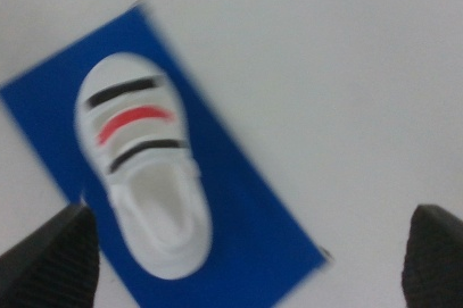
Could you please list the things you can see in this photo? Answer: I can see a white striped shoe, a blue rectangular mat, a pale surface and two dark gripper fingertips.
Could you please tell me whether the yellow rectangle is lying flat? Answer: The rectangle does appear to lie flat, but it is blue rather than yellow.
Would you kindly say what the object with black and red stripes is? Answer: It looks like a white shoe.
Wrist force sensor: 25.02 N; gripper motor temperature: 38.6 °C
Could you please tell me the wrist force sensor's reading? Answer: The wrist force sensor reads 25.02 N.
Relative to the gripper, how far over to the left or right is the shoe at 141,166 in cm? Answer: It's 4.6 cm to the left.
